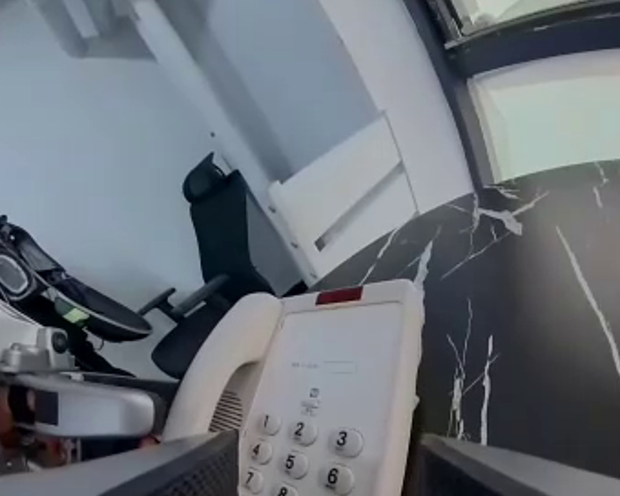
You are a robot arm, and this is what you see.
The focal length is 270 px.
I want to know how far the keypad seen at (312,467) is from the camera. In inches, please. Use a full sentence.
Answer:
The camera is separated from the keypad seen at (312,467) by 4.5 inches.
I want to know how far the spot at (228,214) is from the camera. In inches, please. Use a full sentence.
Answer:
The camera is separated from the spot at (228,214) by 49.9 inches.
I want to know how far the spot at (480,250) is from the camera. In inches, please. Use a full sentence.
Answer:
The camera is separated from the spot at (480,250) by 10.1 inches.
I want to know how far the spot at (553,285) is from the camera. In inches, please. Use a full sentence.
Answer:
The camera is separated from the spot at (553,285) by 6.8 inches.
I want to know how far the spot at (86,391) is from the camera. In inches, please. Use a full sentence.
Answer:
The camera is separated from the spot at (86,391) by 4.4 inches.
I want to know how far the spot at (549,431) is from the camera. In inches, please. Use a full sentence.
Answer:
The camera is separated from the spot at (549,431) by 3.8 inches.
